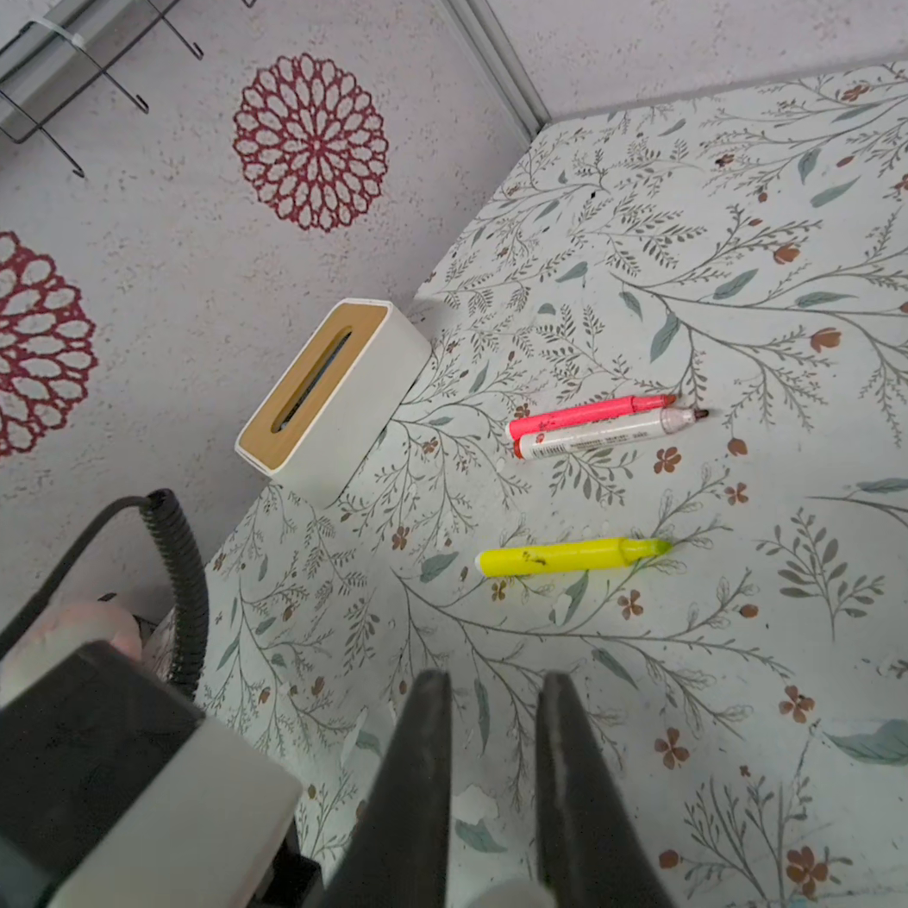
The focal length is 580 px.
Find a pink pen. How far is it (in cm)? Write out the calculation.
Position in the image: (607, 410)
Edges: (508, 431), (671, 395)
Size in the image = √((671 - 508)² + (431 - 395)²) = 167 px
Physical size ≈ 11.4 cm
Distance from the camera = focal length · physical size / size in the image = 580 · 11.4 / 167 = 39.6 cm
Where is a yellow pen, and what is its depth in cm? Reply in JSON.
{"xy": [596, 554], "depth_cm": 31.1}
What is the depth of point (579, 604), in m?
0.313
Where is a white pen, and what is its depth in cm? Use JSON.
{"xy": [665, 421], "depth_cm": 33.5}
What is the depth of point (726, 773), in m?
0.232
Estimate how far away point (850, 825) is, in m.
0.202
